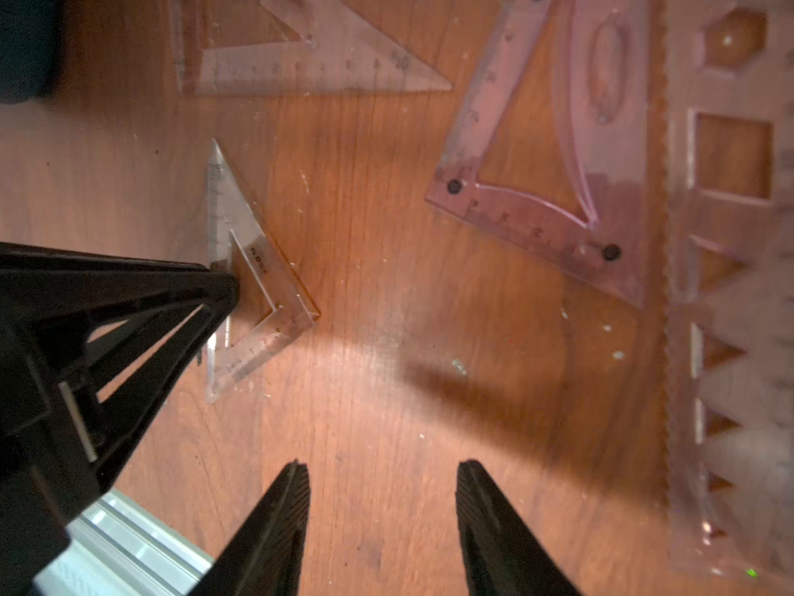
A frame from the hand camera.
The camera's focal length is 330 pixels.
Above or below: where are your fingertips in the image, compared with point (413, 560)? above
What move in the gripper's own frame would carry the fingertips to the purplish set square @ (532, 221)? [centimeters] right: 4.1 cm, up: 6.2 cm, forward: 3.4 cm
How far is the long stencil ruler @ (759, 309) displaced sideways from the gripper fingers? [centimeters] right: 9.2 cm
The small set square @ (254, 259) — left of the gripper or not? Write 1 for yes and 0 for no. 1
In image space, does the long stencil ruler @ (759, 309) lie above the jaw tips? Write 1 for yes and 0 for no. 1
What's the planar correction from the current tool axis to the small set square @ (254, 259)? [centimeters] left: 5.8 cm, up: 3.7 cm
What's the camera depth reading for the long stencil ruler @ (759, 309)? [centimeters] 8.3 cm
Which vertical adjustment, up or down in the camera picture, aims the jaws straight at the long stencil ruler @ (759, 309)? up
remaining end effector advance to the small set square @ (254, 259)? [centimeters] 7.0 cm
